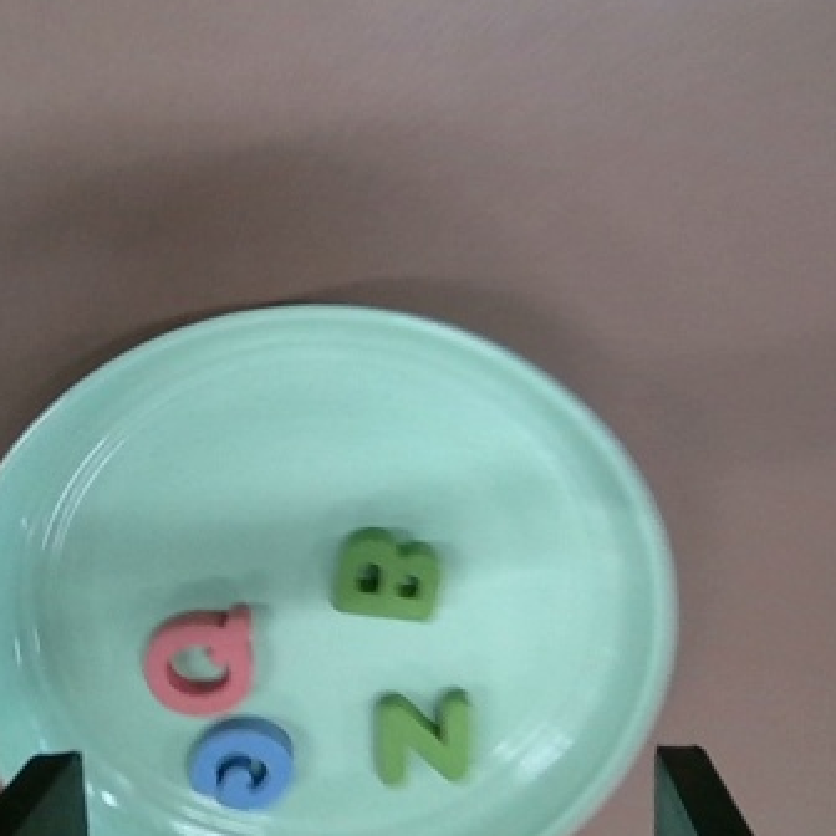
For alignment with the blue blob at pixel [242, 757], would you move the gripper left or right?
Left
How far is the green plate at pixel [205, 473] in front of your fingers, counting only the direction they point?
Around 11.1 cm
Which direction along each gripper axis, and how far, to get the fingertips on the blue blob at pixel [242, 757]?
Left: 4.7 cm, down: 6.3 cm, forward: 13.0 cm
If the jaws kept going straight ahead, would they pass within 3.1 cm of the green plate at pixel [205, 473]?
No
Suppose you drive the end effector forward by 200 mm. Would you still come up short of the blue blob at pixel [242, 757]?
No
